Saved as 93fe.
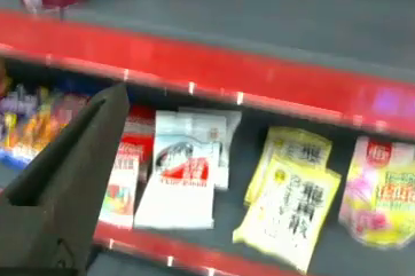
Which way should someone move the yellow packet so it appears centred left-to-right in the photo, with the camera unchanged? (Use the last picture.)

left

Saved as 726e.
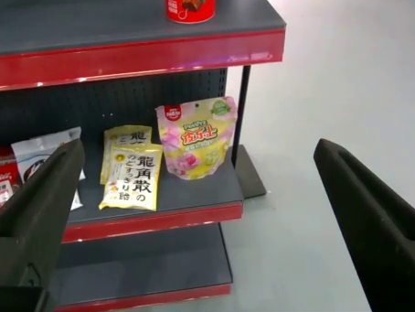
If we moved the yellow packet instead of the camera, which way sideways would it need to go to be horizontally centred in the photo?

right

